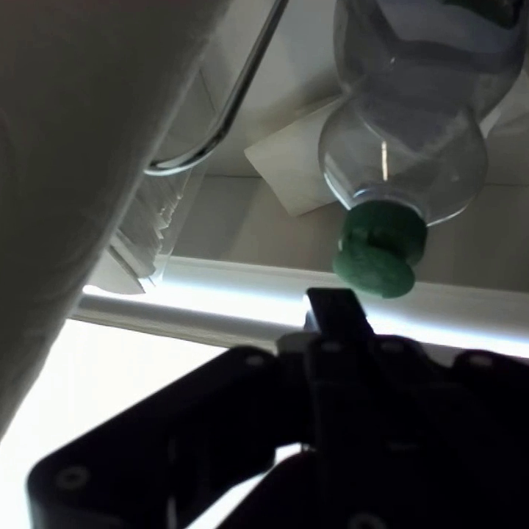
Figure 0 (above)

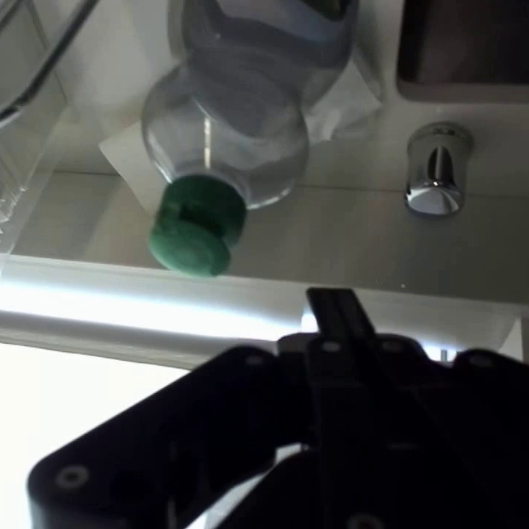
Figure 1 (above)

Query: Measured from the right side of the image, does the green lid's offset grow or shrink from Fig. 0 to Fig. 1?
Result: grow
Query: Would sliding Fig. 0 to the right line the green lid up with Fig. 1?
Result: no
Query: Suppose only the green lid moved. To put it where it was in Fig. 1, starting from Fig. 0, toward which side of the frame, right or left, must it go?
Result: left
